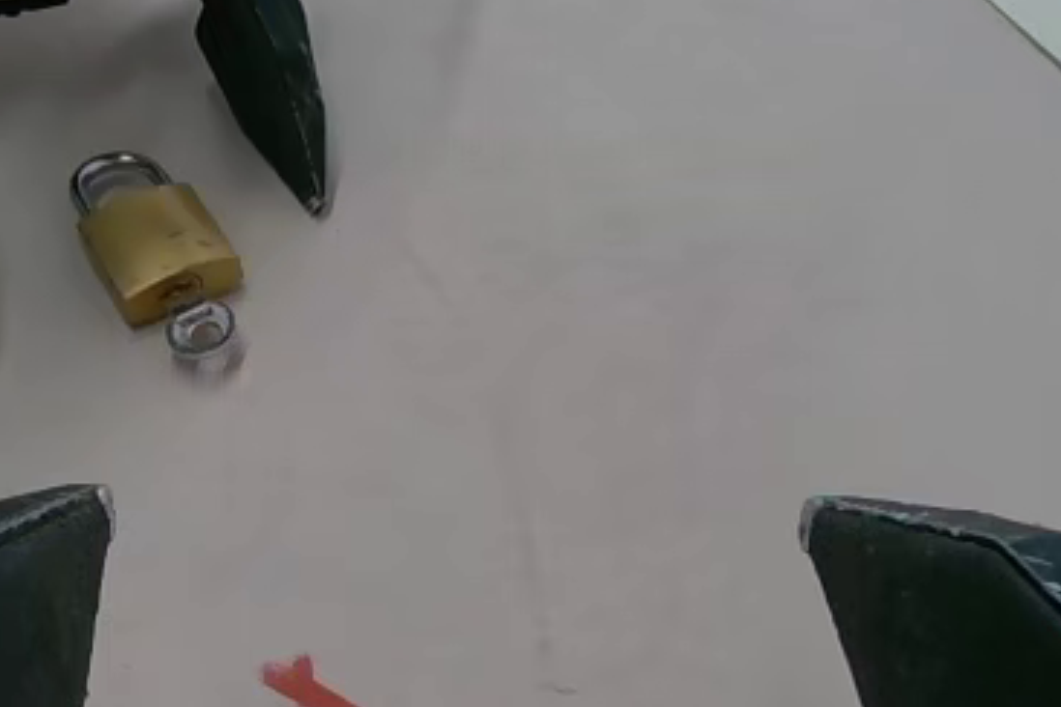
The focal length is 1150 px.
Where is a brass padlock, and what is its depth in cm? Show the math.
Position in the image: (155, 244)
Edges: (93, 263), (201, 202)
Span in pixels = √((201 − 93)² + (263 − 202)²) = 124 px
True span ≈ 2.4 cm
Depth = focal length × true span ÷ span in pixels = 1150 × 2.4 ÷ 124 = 22.3 cm
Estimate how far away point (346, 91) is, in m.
0.249
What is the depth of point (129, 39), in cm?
25.5
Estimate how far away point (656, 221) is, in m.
0.233
